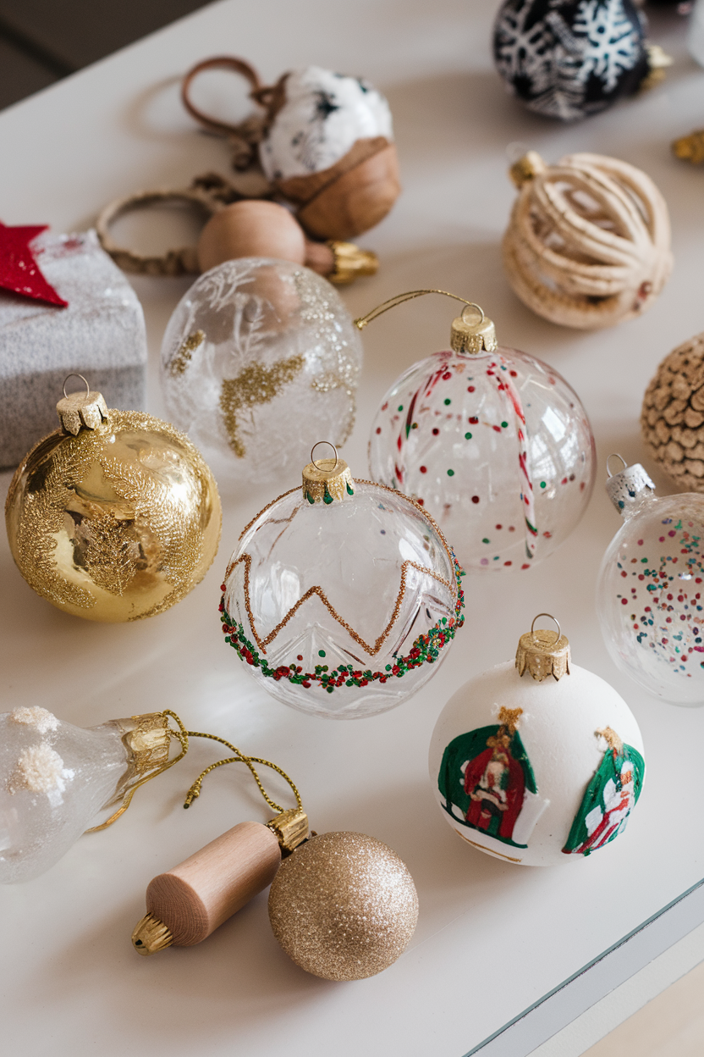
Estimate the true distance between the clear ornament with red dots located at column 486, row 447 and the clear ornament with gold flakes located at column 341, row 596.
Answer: Approx. 84 mm.
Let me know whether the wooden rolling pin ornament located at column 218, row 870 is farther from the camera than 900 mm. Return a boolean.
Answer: False
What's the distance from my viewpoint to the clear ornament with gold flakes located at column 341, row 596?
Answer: Approx. 519 mm.
